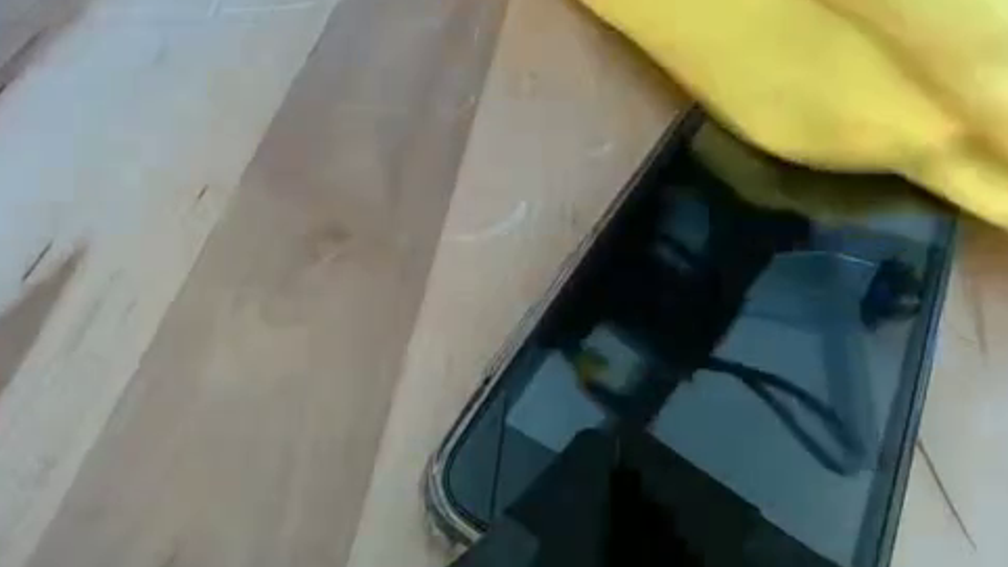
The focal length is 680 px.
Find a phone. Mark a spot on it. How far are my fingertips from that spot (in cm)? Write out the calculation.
Where the fingertips would meet: at (610, 468), depth ≈ 11.0 cm
Phone: at (730, 331), depth ≈ 12.8 cm
Ahead = object depth - fingertip depth = 12.8 - 11.0 = 1.8 cm
Right of the fingertips ≈ 2.4 cm
Down from the fingertips ≈ -2.3 cm
Distance = √(ahead² + right² + down²) = √(1.8² + 2.4² + (-2.3)²) = 3.8 cm
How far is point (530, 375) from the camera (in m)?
0.116
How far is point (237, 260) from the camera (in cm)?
12.3
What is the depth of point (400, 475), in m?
0.108
